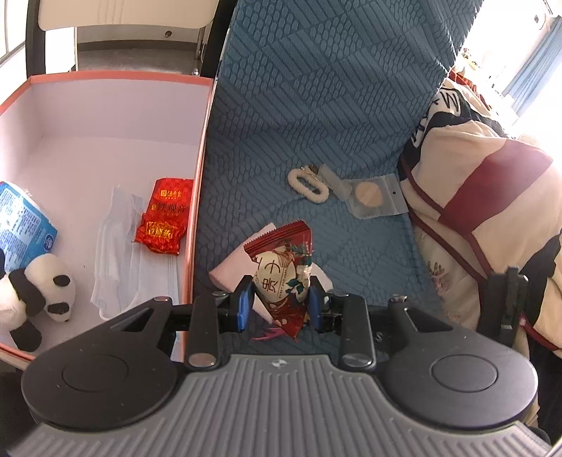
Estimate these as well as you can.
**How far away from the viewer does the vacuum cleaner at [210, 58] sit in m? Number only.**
No vacuum cleaner visible

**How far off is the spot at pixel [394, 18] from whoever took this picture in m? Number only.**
0.264

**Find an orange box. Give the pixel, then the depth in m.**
[197, 168], 0.209 m

